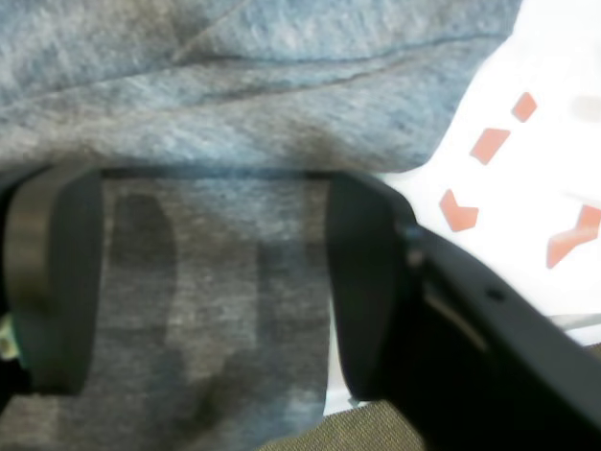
[request] is the camera less than 0.06 m away from the point at (x=119, y=88)
A. No
B. Yes
[reply] A.
[request] What distance is the point at (x=319, y=371) from the camera at?
A. 0.24 m
B. 0.15 m
[reply] B.
[request] Determine the additional camera distance of the point at (x=194, y=172) over the point at (x=364, y=273).
A. 0.04 m
B. 0.02 m
C. 0.08 m
D. 0.01 m
[reply] A.
[request] Depth-wise, which is further back, the point at (x=368, y=424) or the point at (x=427, y=20)?
A. the point at (x=427, y=20)
B. the point at (x=368, y=424)
[reply] B.
[request] the depth at the point at (x=341, y=132)?
A. 0.14 m
B. 0.08 m
C. 0.05 m
[reply] A.
[request] How far is the point at (x=341, y=132) from the point at (x=194, y=172)?
A. 0.02 m
B. 0.04 m
[reply] B.
[request] From the point at (x=364, y=273), how far is the point at (x=368, y=424)?
A. 0.97 m
B. 2.02 m
C. 0.46 m
D. 0.22 m
[reply] A.
